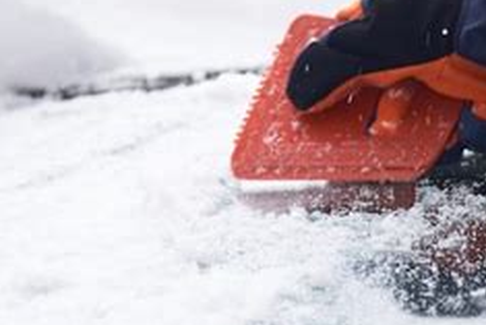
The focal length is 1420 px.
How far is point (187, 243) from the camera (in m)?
0.672
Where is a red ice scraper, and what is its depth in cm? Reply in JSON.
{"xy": [342, 133], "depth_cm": 75.8}
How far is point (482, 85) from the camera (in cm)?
71.4
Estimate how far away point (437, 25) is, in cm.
71.6
